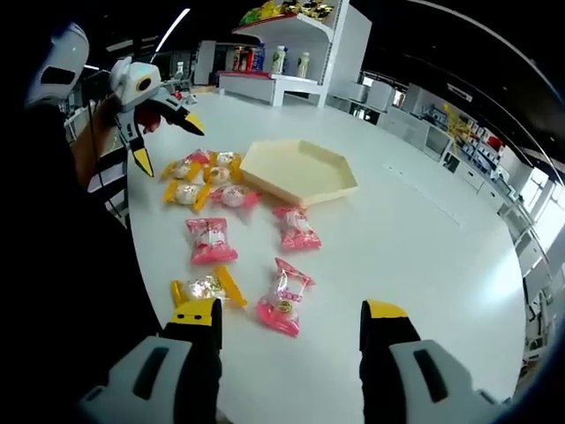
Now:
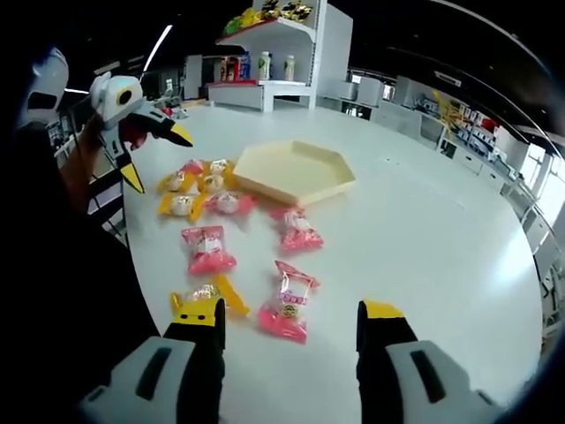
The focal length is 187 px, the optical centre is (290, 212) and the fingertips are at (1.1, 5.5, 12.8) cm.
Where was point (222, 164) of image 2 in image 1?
[229, 157]
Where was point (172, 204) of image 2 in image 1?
[177, 192]
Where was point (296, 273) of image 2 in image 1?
[294, 272]
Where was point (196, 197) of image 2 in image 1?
[201, 187]
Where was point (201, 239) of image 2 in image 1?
[205, 231]
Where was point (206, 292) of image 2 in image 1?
[206, 284]
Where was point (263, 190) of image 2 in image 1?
[268, 187]
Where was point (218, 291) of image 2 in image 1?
[219, 282]
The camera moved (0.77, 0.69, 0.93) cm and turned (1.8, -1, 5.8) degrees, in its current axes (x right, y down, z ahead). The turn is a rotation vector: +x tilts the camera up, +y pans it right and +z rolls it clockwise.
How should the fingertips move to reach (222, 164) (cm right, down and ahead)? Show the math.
Match in image 1: (229, 157)
Lens distortion: small
Without the rotation = (229, 157) rotated by (-1.8, 1, -5.8) degrees = (228, 170)
Parallax in x = 228 - 222 = 6 px, too small to triangulate
Depth ~ 31.4 cm
Right of the camera ~ -12.2 cm
Down from the camera ~ -8.7 cm
Offset = (right, down, depth) - fingertips = (-12.2, -8.7, 31.4) - (1.1, 5.5, 12.8) = (-13.3, -14.2, 18.6) cm
Between the fingers? no
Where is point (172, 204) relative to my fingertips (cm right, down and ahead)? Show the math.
Match in image 1: (177, 192)
Lens distortion: too large to triangulate
Depth ~ 22.3 cm
Right of the camera ~ -16.5 cm
Down from the camera ~ -1.1 cm
Offset = (right, down, depth) - fingertips = (-16.5, -1.1, 22.3) - (1.1, 5.5, 12.8) = (-17.6, -6.6, 9.5) cm
Between the fingers? no
